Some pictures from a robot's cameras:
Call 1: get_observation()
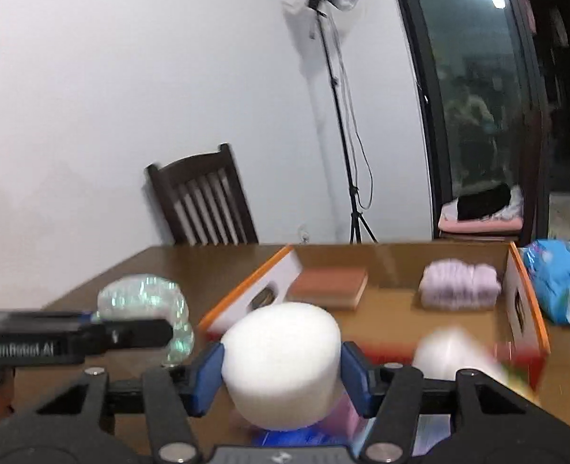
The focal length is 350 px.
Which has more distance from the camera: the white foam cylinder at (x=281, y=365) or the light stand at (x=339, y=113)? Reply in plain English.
The light stand is further.
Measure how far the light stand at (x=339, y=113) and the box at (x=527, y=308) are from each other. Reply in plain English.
Roughly 1.56 m.
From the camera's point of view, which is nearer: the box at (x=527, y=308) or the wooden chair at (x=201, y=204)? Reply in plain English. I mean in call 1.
The box is nearer the lens.
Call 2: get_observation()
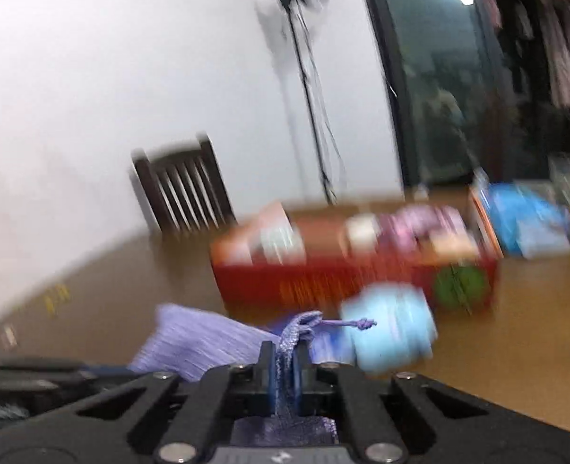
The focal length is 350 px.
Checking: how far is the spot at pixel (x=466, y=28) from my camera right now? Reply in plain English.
The depth is 1.53 m.
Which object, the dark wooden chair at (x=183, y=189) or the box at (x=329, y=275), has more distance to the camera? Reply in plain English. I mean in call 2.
It would be the dark wooden chair.
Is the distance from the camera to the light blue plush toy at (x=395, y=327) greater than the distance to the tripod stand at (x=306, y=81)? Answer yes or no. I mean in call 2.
no
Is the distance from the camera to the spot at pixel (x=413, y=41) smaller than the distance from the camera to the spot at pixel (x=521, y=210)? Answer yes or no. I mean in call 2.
no
